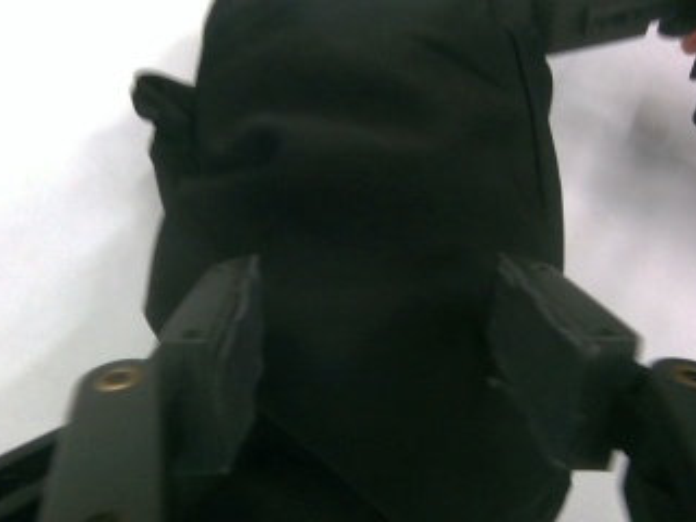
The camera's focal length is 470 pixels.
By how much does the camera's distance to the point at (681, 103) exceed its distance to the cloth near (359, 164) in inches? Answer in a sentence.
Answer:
Behind the cloth near (359, 164), at a greater camera distance, sits the point at (681, 103), by 7.0 in.
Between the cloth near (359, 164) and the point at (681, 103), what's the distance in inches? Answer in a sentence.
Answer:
The vector from the cloth near (359, 164) to the point at (681, 103) has a length of 11.0 in.
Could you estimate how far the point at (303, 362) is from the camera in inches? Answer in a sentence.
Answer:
The distance between the lens and the point at (303, 362) is 4.0 in.
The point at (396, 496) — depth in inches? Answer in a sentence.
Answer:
The camera's distance to the point at (396, 496) comes out to 3.9 in.
